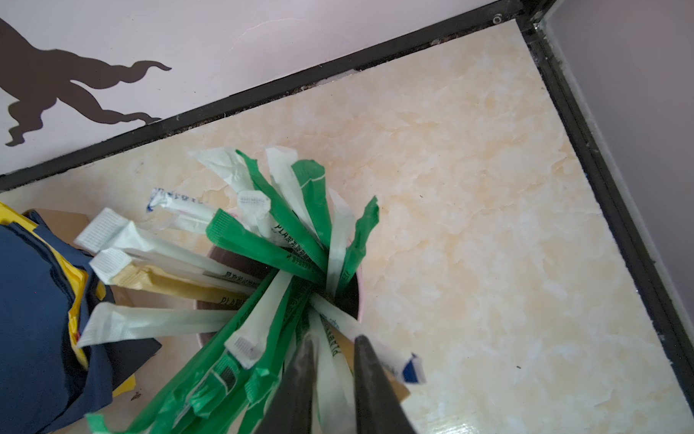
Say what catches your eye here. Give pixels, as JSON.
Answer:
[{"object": "white wrapped straw", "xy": [332, 367]}]

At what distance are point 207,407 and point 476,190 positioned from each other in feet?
1.011

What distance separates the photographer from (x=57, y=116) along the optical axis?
304 mm

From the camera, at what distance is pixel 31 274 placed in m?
0.268

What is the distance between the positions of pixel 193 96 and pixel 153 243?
1.045 ft

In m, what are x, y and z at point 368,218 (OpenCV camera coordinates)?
(0.009, 0.000, 0.111)

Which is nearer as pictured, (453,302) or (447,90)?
(453,302)

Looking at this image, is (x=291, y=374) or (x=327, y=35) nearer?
(x=291, y=374)

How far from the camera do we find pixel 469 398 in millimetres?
288

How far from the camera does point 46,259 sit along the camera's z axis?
27.0 cm

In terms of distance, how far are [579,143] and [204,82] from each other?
0.486 metres

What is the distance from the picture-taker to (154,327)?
0.397 feet

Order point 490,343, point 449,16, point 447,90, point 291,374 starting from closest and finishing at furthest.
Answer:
point 291,374 < point 490,343 < point 447,90 < point 449,16

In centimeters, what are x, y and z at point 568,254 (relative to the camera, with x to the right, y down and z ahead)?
(23.9, 3.7, 29.8)

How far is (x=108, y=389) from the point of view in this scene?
0.223 meters

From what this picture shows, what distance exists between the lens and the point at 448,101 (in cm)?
32.2

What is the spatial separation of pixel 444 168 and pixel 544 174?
11.0 cm

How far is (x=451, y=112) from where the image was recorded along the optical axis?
0.320 meters
